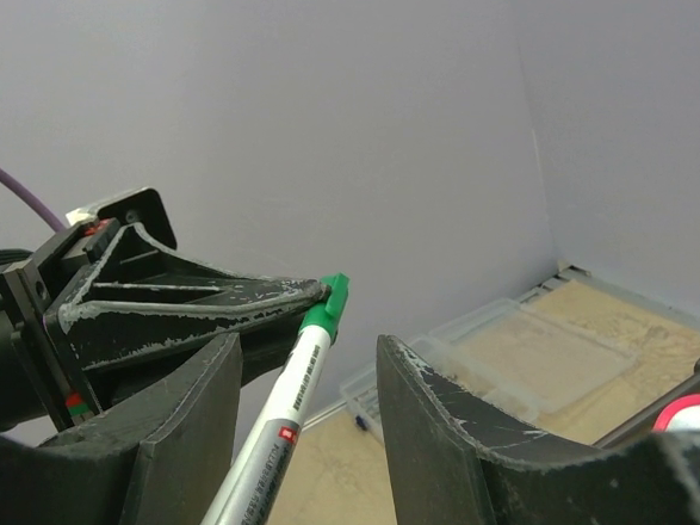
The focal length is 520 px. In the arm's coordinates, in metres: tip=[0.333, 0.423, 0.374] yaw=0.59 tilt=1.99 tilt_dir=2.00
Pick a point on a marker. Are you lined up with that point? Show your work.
Marker: at (291, 388)
Where the gripper would land if lowered vertically: (310, 350)
Gap right in the image ≈ -0.004 m
Gap up in the image ≈ -0.020 m
Image right, in the arm's axes = (cos(yaw), sin(yaw)) = (cos(0.59), sin(0.59)) = (0.831, 0.556)
Image up, in the arm's axes = (-sin(yaw), cos(yaw)) = (-0.556, 0.831)
Move = gap right · image right + gap up · image up = -0.004 · (0.831, 0.556) + (-0.020) · (-0.556, 0.831) = (0.008, -0.019) m
Goal = tip + move = (0.333, 0.423) + (0.008, -0.019) = (0.341, 0.404) m
Length of the move = √(0.008² + (-0.019)²) = 0.021 m
Lined up (within 0.02 m)? 0.021 ≥ 0.02, so no
